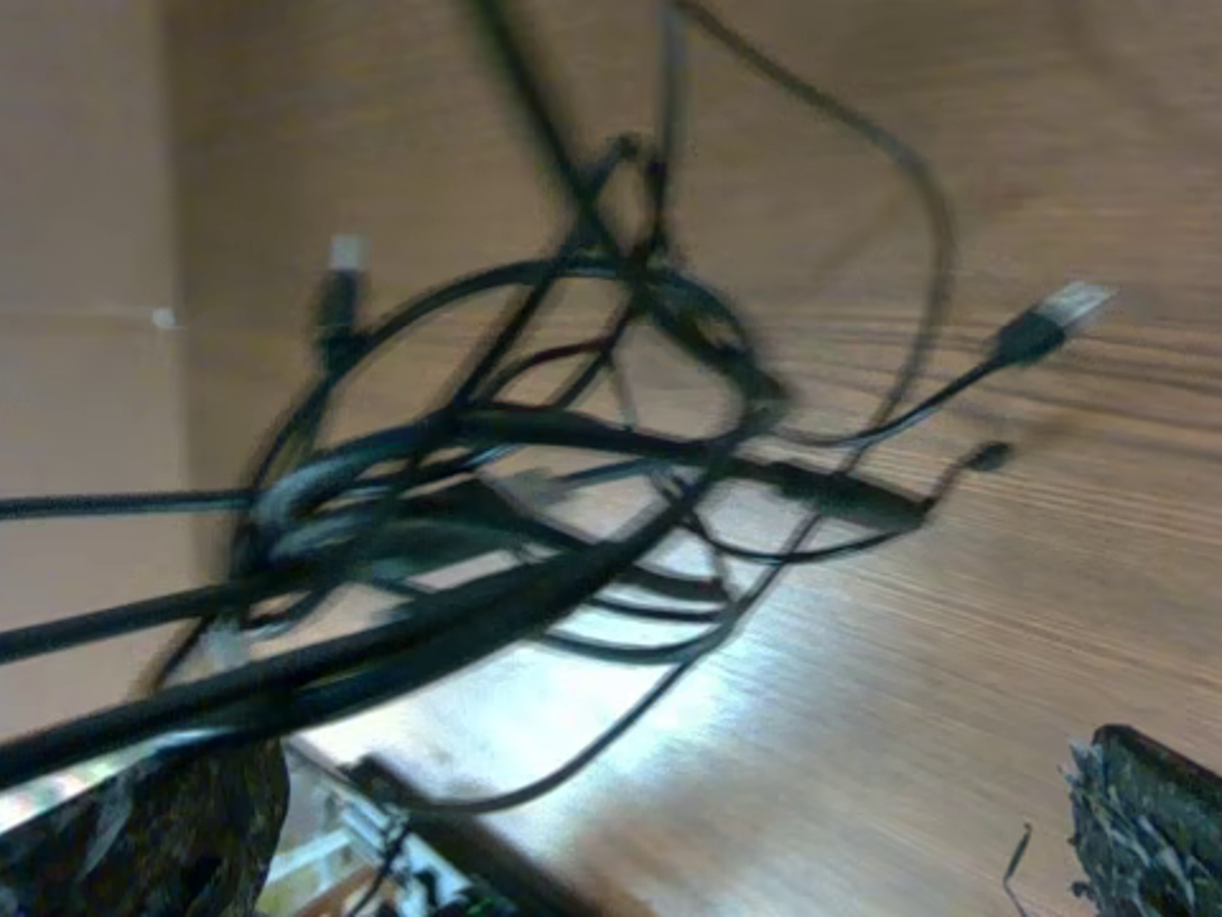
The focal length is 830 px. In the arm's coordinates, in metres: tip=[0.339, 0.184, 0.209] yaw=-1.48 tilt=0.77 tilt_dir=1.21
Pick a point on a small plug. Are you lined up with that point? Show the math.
Small plug: at (1045, 327)
Going straight down, the gripper lands at: (1151, 507)
Error right in the picture: about -0.034 m
Error up in the picture: about 0.055 m
Picture right, in the arm's axes = (cos(yaw), sin(yaw)) = (cos(-1.48), sin(-1.48)) = (0.091, -0.996)
Picture up, in the arm's axes = (-sin(yaw), cos(yaw)) = (0.996, 0.091)
Move = error right * picture right + error up * picture up = -0.034 * (0.091, -0.996) + 0.055 * (0.996, 0.091) = (0.052, 0.039) m
New position = tip + move = (0.339, 0.184) + (0.052, 0.039) = (0.391, 0.223) m
Distance to move = sqrt(0.052^2 + 0.039^2) = 0.065 m
Lined up (within 0.02 m)? 0.065 >= 0.02, so no
